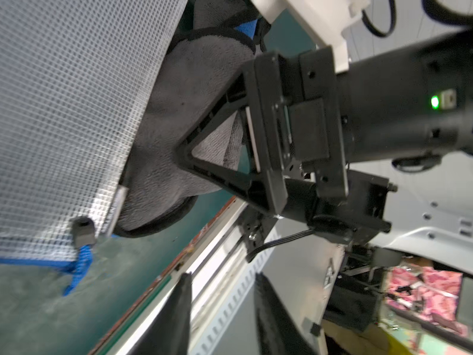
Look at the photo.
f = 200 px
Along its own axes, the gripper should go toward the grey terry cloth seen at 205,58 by 2 cm to the left and 9 cm up.
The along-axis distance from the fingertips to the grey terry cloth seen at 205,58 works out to 14 cm.
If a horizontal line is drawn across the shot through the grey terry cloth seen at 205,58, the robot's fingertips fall below it.
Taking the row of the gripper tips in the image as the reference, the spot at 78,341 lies below it.
